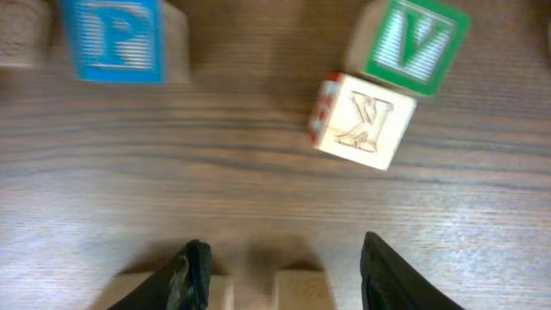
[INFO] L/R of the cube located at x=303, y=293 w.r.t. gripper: right
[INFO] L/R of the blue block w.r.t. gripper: left
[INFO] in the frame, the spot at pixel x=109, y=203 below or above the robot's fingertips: above
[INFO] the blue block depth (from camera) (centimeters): 9.8
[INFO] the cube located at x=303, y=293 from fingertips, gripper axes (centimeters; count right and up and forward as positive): [1.5, -5.7, 2.9]
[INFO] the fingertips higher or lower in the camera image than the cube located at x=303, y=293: higher
